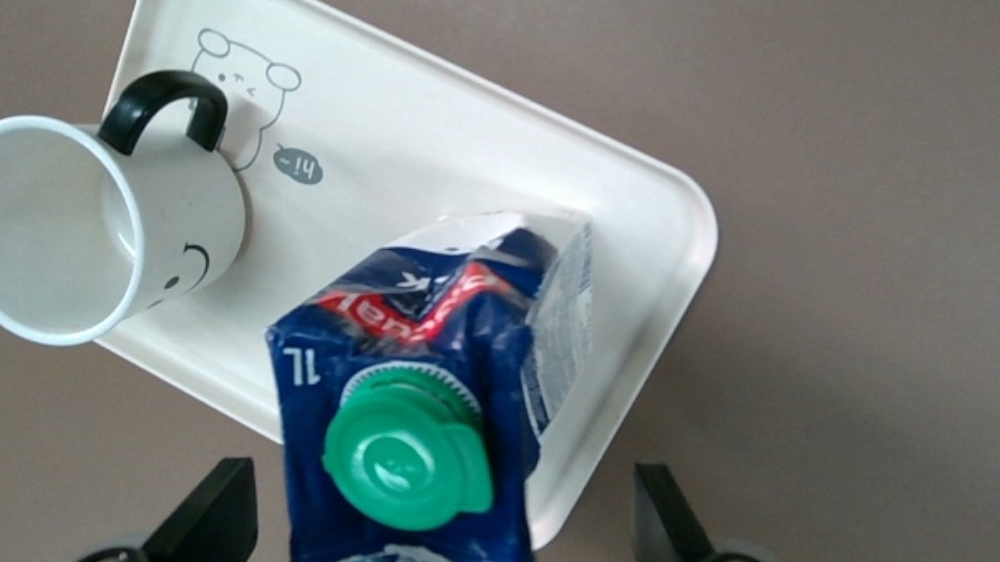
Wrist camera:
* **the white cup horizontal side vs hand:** left
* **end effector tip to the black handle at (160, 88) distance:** 0.204 m
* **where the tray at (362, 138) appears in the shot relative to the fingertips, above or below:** above
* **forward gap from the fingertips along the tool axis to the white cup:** 0.173 m
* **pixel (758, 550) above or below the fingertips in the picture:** below
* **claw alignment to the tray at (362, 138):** 0.053 m left, 0.094 m up
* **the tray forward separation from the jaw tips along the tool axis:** 0.169 m
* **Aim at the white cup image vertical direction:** up
